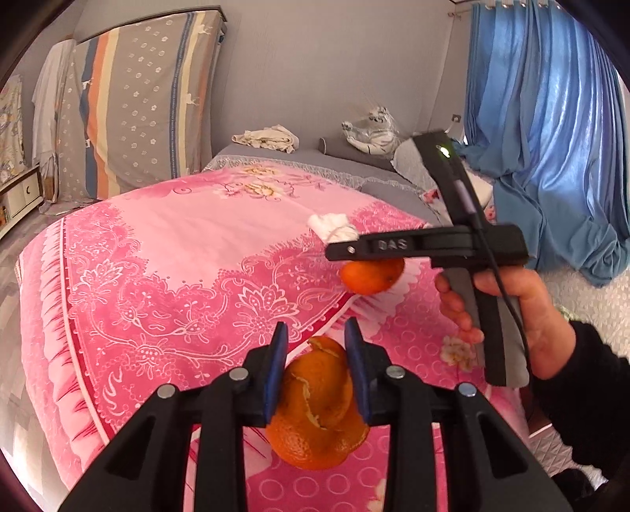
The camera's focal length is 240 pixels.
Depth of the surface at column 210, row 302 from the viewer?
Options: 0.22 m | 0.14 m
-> 0.22 m
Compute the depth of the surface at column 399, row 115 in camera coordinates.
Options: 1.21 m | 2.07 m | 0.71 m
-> 2.07 m
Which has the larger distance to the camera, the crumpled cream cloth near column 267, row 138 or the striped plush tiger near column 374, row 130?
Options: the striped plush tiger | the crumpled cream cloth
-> the striped plush tiger
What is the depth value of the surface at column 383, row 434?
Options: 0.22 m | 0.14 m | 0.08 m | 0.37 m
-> 0.14 m
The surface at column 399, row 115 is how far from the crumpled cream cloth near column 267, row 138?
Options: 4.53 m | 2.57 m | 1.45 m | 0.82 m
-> 1.45 m
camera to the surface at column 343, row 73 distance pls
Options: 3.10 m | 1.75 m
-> 1.75 m
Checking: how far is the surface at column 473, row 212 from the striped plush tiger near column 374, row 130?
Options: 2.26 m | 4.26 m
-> 2.26 m
